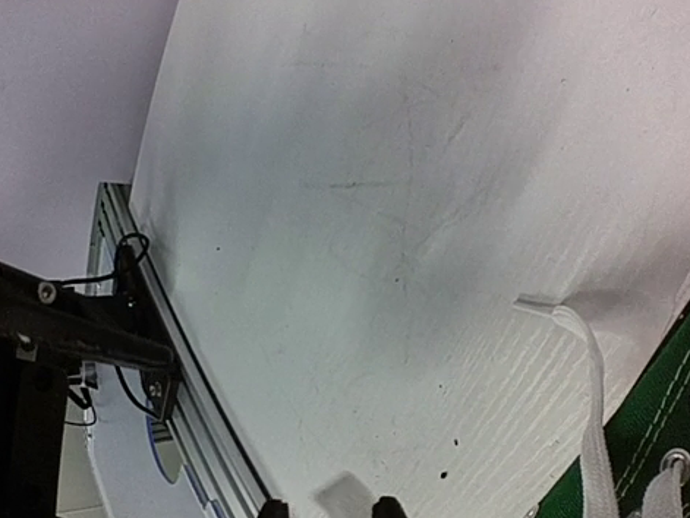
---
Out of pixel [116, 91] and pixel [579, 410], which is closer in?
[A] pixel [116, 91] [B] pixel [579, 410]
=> [B] pixel [579, 410]
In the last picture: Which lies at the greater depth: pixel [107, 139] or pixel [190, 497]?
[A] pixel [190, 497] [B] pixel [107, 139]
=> [B] pixel [107, 139]
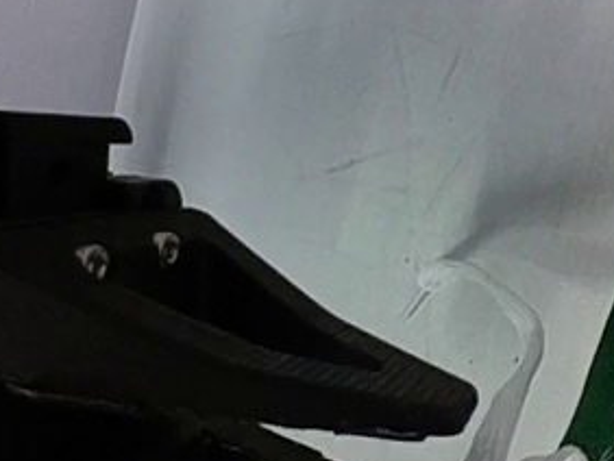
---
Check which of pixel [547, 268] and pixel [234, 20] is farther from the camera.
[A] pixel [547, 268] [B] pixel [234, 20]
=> [B] pixel [234, 20]
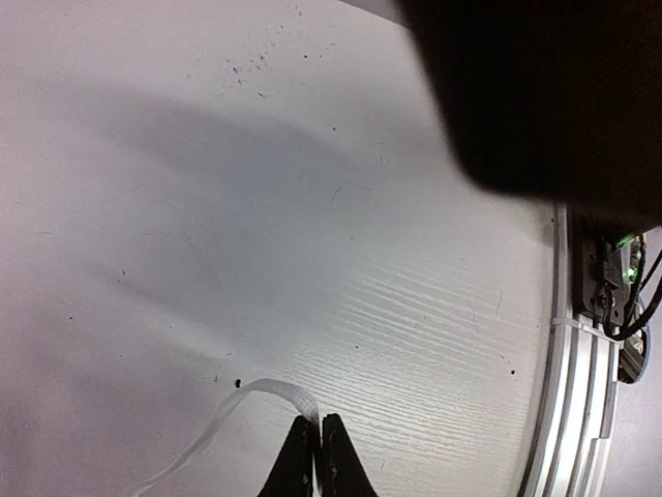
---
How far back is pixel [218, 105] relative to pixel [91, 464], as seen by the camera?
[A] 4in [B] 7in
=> [A] 4in
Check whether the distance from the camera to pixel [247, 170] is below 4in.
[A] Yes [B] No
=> [B] No
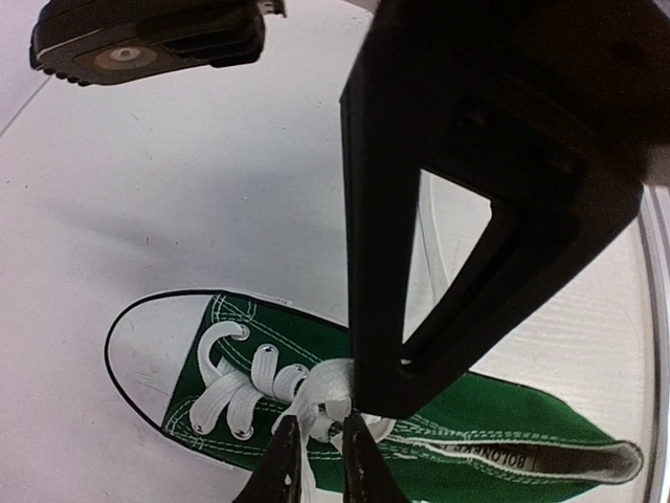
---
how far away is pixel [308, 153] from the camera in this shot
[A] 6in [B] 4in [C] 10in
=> [C] 10in
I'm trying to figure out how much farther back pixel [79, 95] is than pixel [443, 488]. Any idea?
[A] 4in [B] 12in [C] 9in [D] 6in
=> [C] 9in
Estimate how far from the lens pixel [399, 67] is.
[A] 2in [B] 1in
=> [A] 2in
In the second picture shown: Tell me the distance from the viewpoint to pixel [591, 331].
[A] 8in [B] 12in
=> [A] 8in
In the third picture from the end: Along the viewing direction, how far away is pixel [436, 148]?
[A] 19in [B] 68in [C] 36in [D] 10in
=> [D] 10in
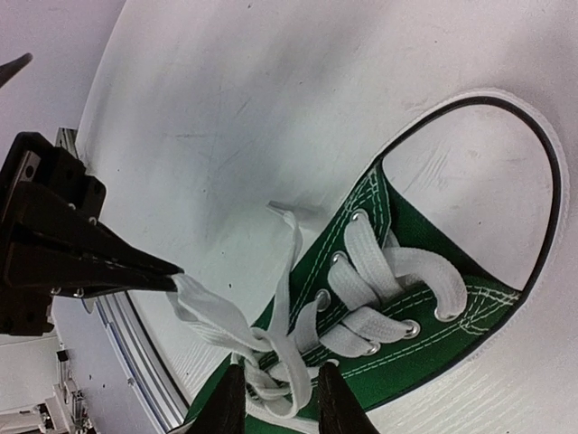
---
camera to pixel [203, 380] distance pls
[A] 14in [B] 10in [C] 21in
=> [B] 10in
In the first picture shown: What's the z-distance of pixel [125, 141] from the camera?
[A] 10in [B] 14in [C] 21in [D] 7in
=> [C] 21in
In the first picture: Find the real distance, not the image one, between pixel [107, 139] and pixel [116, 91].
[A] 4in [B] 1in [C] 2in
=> [C] 2in
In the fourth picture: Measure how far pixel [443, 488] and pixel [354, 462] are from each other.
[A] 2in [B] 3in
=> [B] 3in
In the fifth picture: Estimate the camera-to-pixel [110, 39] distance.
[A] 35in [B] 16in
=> [B] 16in
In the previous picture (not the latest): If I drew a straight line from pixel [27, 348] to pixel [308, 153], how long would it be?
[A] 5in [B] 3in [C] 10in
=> [C] 10in
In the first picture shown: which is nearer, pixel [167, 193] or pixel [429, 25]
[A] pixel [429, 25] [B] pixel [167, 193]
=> [A] pixel [429, 25]
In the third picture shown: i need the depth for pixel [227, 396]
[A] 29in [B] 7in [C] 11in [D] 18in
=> [B] 7in
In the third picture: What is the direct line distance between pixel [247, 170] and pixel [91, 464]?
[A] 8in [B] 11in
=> [A] 8in
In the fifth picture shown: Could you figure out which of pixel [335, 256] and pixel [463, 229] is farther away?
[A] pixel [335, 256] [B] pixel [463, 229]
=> [A] pixel [335, 256]
